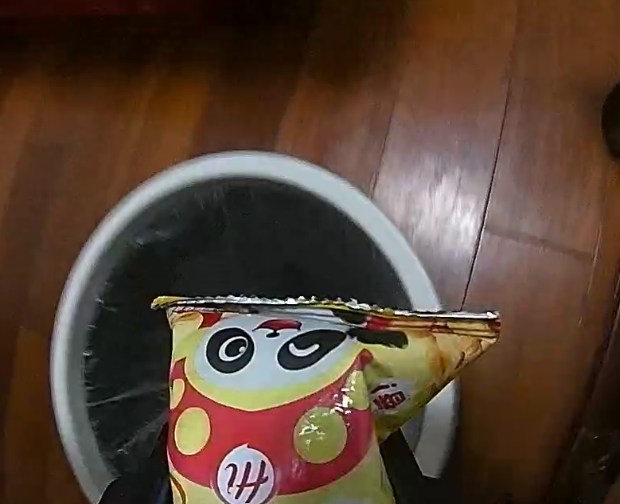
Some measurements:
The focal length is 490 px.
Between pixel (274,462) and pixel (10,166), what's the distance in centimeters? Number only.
87.1
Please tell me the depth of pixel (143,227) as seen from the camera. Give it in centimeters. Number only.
29.8
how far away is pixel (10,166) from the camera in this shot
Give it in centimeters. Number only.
75.1
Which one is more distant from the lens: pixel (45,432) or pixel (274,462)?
pixel (45,432)
